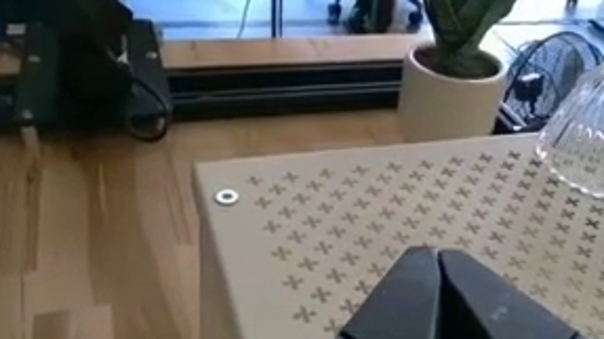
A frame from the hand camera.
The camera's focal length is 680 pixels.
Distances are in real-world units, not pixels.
Q: What's the distance between the spot at pixel (125, 293) and the spot at pixel (108, 34)?
A: 24.4 centimeters
Q: Depth reading at the spot at pixel (135, 257)?
A: 48.0 centimeters
Q: Quick one: depth of the spot at pixel (470, 262)?
A: 9.5 centimeters
Q: Which of the spot at pixel (125, 293) or the spot at pixel (411, 57) is the shorter distance from the camera?
A: The spot at pixel (125, 293)
Q: From where the camera sits, does the spot at pixel (405, 241) lie nearer than the spot at pixel (108, 34)? Write 1 for yes and 0 for no.
A: 1
Q: Measure how far the spot at pixel (470, 262) and the spot at pixel (405, 241) are from each other.
A: 17.6 centimeters
